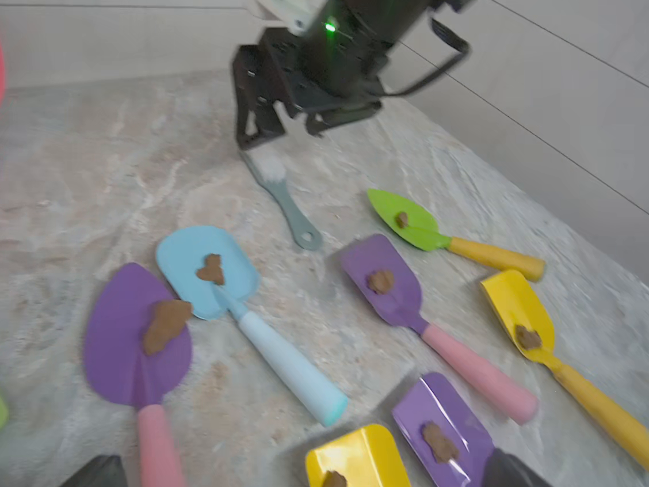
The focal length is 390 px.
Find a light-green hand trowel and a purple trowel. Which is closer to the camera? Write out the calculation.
Light-green hand trowel: pixel (408, 218), depth: about 44.7 cm
Purple trowel: pixel (369, 256), depth: about 37.9 cm
Depths: 37.9 < 44.7
Closer to the camera: purple trowel
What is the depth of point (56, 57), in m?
0.465
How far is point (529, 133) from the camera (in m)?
0.638
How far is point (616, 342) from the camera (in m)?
0.423
